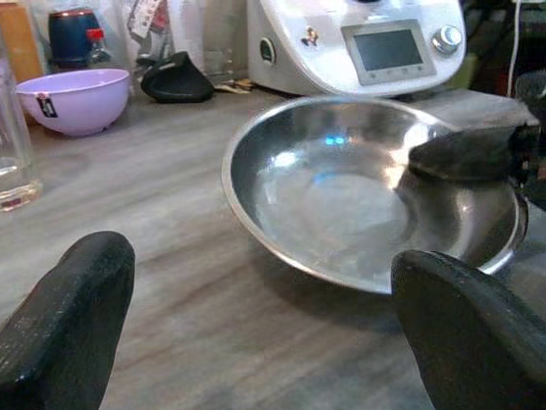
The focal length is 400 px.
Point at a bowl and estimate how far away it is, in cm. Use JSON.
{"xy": [321, 185], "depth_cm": 25.5}
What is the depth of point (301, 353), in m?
0.170
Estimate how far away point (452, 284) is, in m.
0.077
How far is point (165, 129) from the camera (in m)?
0.450
